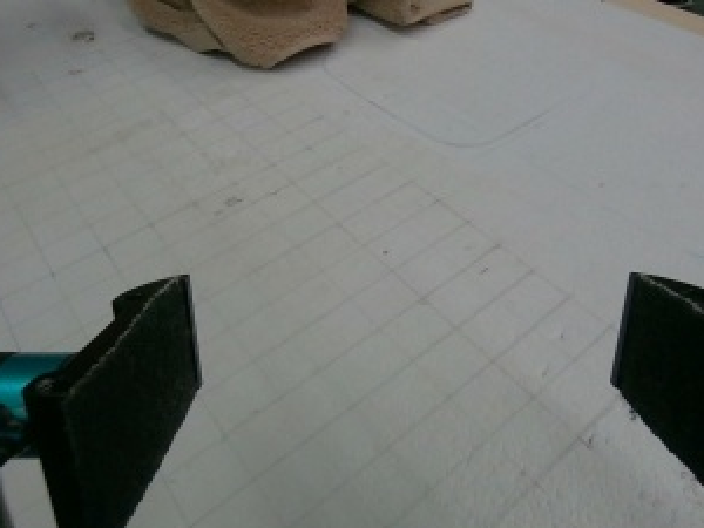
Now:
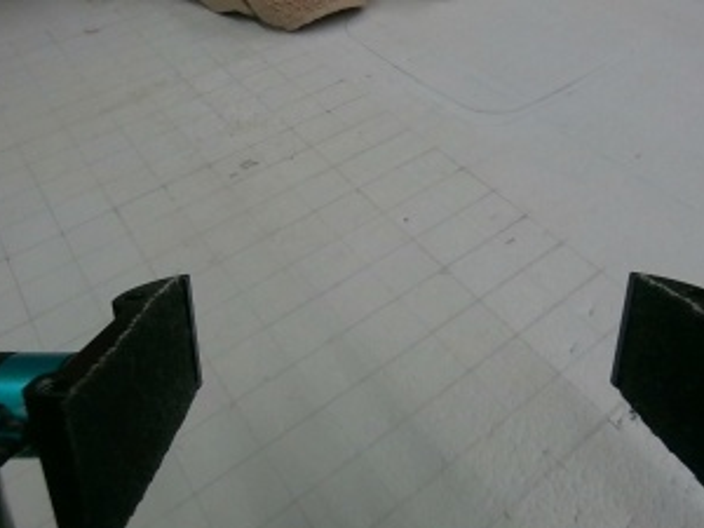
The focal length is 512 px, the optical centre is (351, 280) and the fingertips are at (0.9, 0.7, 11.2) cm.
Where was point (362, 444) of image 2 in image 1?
[349, 472]
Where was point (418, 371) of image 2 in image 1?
[401, 399]
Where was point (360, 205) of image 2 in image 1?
[341, 239]
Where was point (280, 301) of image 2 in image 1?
[267, 335]
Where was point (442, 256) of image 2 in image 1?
[420, 287]
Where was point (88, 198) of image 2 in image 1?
[77, 238]
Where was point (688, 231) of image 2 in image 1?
[650, 256]
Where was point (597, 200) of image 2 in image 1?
[564, 229]
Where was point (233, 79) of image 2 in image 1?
[216, 117]
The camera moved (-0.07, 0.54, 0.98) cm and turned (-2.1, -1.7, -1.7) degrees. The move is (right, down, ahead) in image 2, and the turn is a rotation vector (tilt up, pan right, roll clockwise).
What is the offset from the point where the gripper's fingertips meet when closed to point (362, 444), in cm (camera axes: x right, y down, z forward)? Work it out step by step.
In image 1: (349, 472)
Lens distortion: small
Corrected for the turn = (349, 472) rotated by (2.1, 1.7, 1.7) degrees = (359, 451)
Shift in y = 451 − 444 = 7 px, too small to triangulate
Depth ≈ 15.9 cm
Right of the camera = (x − centre x) × depth / focal length = (362 − 351) × 15.9 / 512 = 0.3 cm
Down from the camera = (y − centre y) × depth / focal length = (444 − 280) × 15.9 / 512 = 5.1 cm
From the fingertips = (right, down, depth) − fingertips = (0.3, 5.1, 15.9) − (0.9, 0.7, 11.2) = (-0.6, 4.4, 4.7) cm
Would the fingertips close on that exact spot? no
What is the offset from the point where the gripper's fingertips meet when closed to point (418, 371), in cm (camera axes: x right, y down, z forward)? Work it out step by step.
In image 1: (401, 399)
Lens distortion: small
Corrected for the turn = (401, 399) rotated by (2.1, 1.7, 1.7) degrees = (413, 381)
Shift in y = 381 − 371 = 10 px
Pixels from centre = 381 − 280 = 101 px
Depth = (focal length × move down − pixels from centre × move ahead) / shift = (512 × 0.54 − 101 × 0.98) / 10 = (276.48 − 98.98) / 10 = 177.5 / 10 = 17.8 cm
Right of the camera = (x − centre x) × depth / focal length = (418 − 351) × 17.8 / 512 = 2.3 cm
Down from the camera = (y − centre y) × depth / focal length = (371 − 280) × 17.8 / 512 = 3.2 cm
From the fingertips = (right, down, depth) − fingertips = (2.3, 3.2, 17.8) − (0.9, 0.7, 11.2) = (1.4, 2.5, 6.6) cm
Would the fingertips close on that exact spot? no
